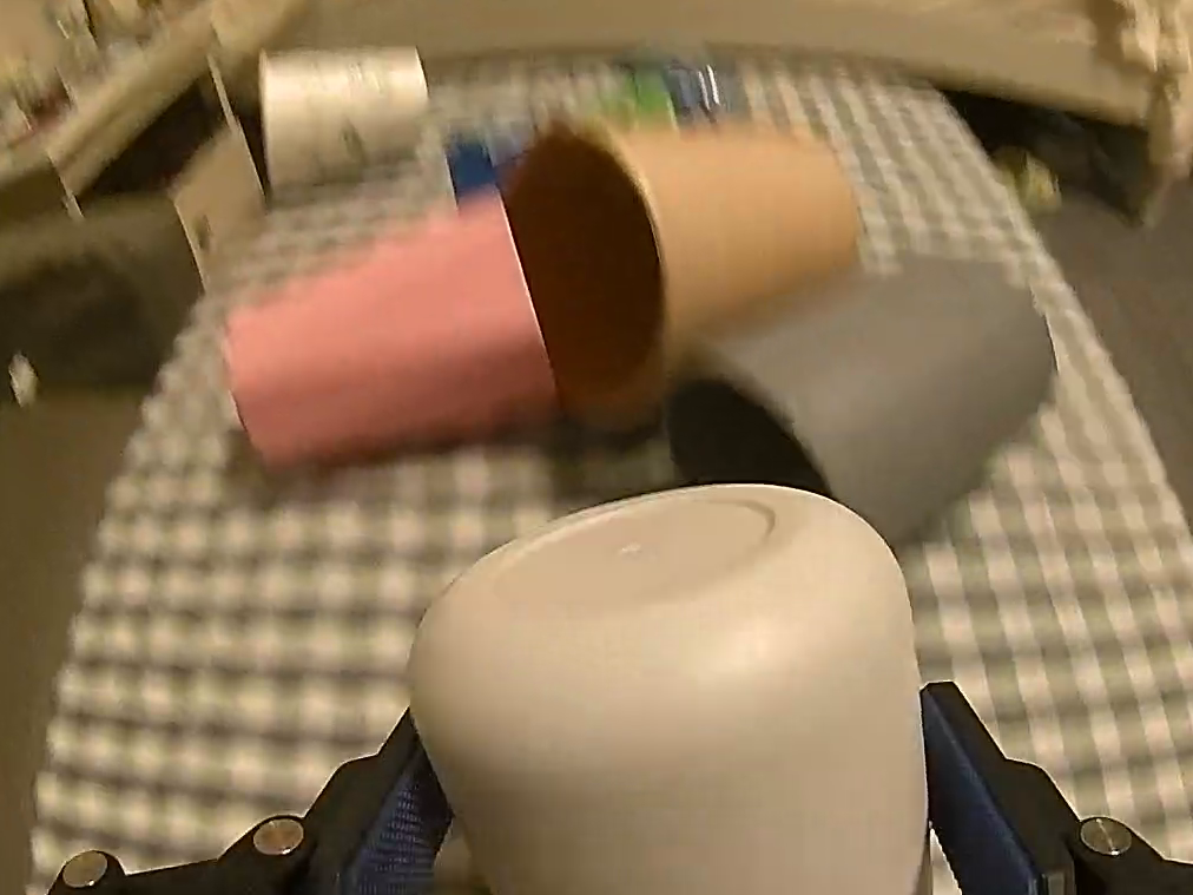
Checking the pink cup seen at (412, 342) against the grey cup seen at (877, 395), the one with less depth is the grey cup.
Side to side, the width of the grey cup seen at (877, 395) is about 6.6 cm.
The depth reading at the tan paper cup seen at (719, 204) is 17.4 cm.
